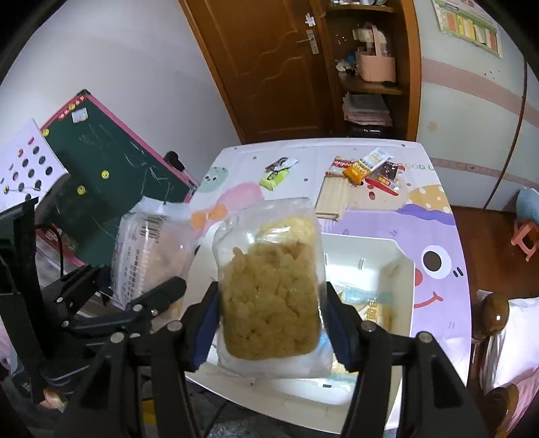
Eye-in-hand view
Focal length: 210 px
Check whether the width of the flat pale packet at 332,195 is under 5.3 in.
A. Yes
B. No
A
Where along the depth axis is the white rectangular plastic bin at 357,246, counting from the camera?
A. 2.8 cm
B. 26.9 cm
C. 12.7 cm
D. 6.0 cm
B
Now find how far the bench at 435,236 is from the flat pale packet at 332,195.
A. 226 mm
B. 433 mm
A
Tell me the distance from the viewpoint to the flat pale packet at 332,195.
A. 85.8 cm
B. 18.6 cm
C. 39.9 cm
C
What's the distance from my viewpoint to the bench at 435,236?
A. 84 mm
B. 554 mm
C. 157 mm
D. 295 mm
D
